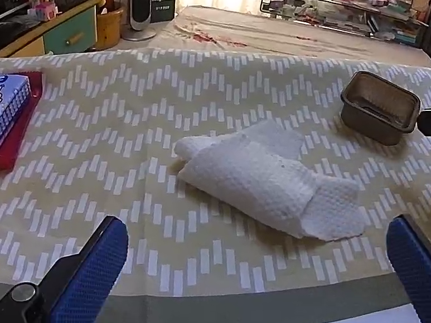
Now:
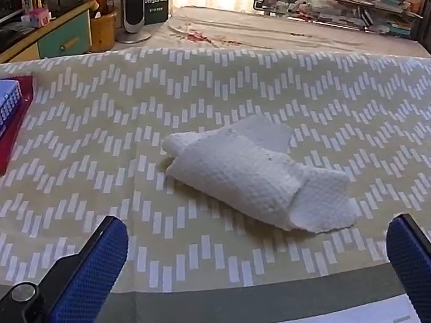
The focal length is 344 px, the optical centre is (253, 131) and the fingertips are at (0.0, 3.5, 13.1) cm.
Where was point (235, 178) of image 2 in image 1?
[248, 184]
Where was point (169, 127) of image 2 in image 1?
[180, 130]
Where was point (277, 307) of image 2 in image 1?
[288, 313]
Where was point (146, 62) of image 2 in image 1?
[158, 63]
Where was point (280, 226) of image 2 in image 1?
[292, 233]
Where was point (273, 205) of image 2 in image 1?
[286, 212]
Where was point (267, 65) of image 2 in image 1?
[279, 71]
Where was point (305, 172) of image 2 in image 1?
[317, 180]
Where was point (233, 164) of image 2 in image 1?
[247, 170]
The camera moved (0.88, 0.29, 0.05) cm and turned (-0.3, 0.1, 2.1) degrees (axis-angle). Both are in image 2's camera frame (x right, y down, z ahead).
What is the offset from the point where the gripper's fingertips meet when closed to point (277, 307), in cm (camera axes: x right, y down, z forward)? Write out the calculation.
In image 1: (288, 313)
Lens distortion: too large to triangulate
Depth by eye: about 16.4 cm
Right of the camera: about 1.3 cm
Down from the camera: about 9.3 cm
Offset = (right, down, depth) - fingertips = (1.3, 9.3, 16.4) - (0.0, 3.5, 13.1) = (1.3, 5.8, 3.3) cm
If I closed now, would that point be between the fingertips? no
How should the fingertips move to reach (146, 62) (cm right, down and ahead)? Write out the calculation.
In image 1: (158, 63)
Lens distortion: small
Corrected for the turn = (158, 63) rotated by (0.3, -0.1, -2.1) degrees = (155, 65)
Disparity in x = 155 - 146 = 9 px, too small to triangulate
Depth by eye: about 32.7 cm
Right of the camera: about -10.7 cm
Down from the camera: about -6.9 cm
Offset = (right, down, depth) - fingertips = (-10.7, -6.9, 32.7) - (0.0, 3.5, 13.1) = (-10.7, -10.4, 19.6) cm
If I closed now, would that point be between the fingertips? no
